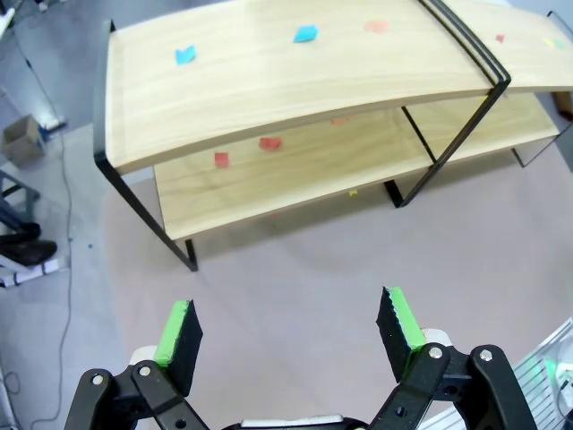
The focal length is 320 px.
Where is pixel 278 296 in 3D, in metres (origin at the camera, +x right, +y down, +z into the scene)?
(-0.013, 0.130, 0.540)

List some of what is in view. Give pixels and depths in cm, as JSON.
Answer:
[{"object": "table", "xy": [291, 336], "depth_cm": 51.7}]

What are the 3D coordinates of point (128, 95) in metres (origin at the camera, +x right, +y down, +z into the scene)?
(-0.144, -0.113, 0.258)

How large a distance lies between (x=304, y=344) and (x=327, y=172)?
28.2cm

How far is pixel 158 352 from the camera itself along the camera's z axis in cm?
10.1

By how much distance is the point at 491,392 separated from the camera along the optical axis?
0.07 m

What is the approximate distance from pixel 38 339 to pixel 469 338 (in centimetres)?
168.5

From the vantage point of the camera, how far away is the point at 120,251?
549mm

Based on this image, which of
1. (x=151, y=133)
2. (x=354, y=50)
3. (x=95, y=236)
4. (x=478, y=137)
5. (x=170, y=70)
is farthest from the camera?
(x=95, y=236)

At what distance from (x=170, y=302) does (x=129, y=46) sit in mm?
407

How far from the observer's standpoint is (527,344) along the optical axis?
0.52 metres

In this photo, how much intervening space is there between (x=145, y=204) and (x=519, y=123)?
76.4cm

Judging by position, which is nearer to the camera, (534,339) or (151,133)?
(151,133)

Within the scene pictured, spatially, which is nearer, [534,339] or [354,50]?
[354,50]

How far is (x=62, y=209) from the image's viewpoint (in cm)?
139.1

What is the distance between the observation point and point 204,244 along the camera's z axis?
0.56 metres

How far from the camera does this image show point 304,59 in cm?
28.1

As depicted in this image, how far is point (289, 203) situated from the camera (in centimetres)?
42.5
